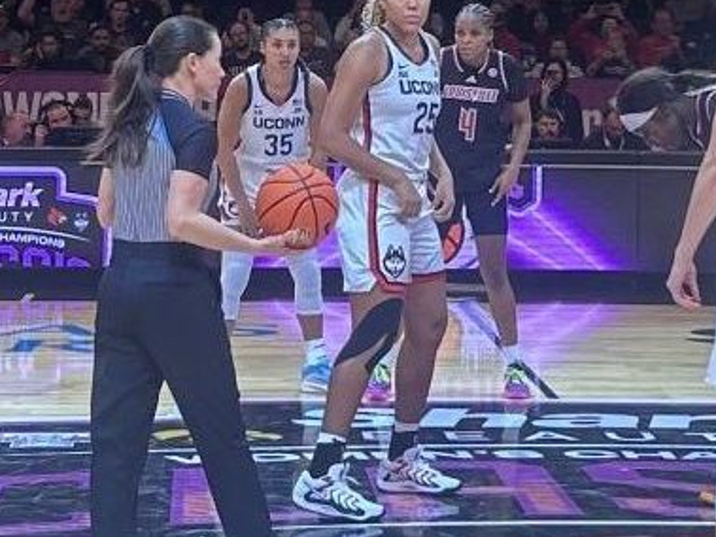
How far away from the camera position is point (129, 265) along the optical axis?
6019mm

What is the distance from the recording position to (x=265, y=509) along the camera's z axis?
621 cm

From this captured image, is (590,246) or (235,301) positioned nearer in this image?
(235,301)

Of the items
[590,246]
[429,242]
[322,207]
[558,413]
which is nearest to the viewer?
[322,207]

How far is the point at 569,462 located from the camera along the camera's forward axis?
854 cm

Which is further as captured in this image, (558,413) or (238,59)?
(238,59)

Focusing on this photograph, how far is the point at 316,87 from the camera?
9.44 meters

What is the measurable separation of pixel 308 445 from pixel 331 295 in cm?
603

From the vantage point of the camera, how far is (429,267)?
7.48 metres

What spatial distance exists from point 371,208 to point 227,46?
8969 millimetres

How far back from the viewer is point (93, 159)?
6.07 meters

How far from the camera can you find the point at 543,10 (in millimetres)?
17278

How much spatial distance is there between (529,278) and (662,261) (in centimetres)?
98

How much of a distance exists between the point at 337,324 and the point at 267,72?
355 centimetres

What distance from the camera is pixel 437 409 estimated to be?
9.79m

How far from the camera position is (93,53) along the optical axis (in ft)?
53.3

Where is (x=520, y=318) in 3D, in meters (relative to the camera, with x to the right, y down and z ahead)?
(1.08, 0.33, 13.64)

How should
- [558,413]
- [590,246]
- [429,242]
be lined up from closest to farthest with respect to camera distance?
[429,242] → [558,413] → [590,246]

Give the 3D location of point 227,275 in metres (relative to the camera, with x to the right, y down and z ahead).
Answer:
(-0.71, 0.04, 11.11)

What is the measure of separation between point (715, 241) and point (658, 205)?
49 centimetres

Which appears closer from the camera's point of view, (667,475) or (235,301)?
(667,475)

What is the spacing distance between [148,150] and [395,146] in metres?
1.70

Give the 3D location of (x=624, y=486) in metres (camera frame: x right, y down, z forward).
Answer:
(1.04, 0.85, 8.05)
